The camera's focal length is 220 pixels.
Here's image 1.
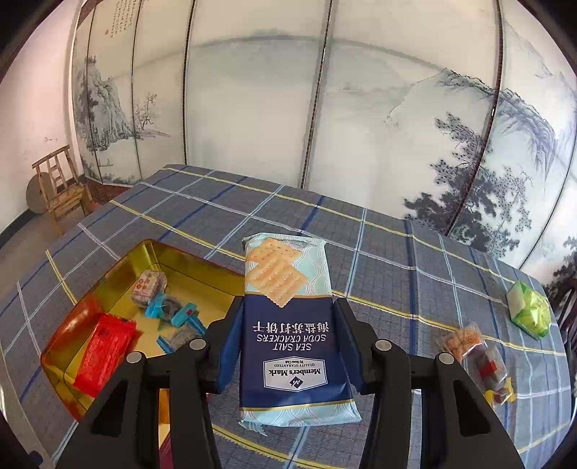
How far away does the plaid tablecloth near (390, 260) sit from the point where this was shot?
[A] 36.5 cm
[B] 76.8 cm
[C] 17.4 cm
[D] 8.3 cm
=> [A]
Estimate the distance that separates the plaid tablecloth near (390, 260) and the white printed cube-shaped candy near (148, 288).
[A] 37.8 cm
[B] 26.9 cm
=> [A]
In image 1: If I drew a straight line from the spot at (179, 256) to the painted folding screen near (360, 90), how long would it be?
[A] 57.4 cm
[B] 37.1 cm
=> [A]
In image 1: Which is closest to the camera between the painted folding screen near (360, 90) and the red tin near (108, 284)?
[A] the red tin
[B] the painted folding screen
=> [A]
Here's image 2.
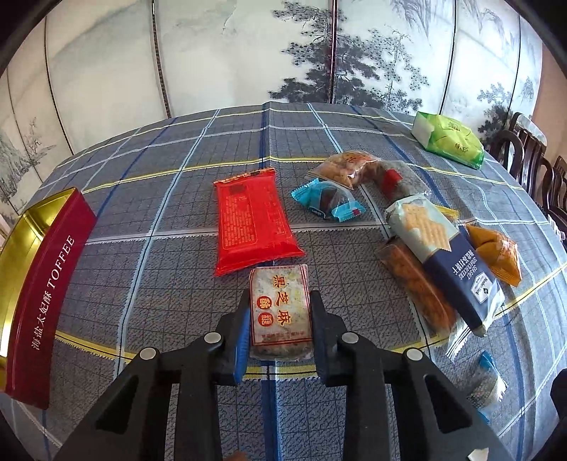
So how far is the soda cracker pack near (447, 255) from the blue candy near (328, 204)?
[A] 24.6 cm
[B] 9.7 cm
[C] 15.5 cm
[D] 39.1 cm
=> [B]
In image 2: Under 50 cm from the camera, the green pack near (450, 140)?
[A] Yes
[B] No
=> [A]
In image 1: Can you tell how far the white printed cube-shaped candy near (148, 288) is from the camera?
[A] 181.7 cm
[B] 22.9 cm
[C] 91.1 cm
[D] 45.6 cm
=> [B]
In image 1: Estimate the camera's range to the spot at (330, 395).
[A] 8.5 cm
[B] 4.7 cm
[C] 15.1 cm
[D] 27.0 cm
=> [A]
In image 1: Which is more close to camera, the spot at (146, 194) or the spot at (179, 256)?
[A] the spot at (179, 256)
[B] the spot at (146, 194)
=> [A]
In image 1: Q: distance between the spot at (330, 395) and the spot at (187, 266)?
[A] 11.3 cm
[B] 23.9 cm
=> [B]
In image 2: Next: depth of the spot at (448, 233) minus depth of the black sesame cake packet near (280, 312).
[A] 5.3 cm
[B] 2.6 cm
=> [B]
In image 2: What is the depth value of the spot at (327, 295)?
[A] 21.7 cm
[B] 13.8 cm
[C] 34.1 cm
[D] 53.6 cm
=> [B]
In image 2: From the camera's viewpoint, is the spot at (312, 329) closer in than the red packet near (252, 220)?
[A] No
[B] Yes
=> [B]
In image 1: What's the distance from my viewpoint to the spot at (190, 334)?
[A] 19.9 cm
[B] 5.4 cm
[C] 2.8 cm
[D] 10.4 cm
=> [A]
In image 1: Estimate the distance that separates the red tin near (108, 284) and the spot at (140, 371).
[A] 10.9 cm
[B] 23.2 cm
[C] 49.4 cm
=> [B]
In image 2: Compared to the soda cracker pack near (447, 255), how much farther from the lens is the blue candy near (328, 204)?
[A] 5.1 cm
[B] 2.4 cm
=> [A]
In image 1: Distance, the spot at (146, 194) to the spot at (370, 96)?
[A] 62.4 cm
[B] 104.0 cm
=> [A]
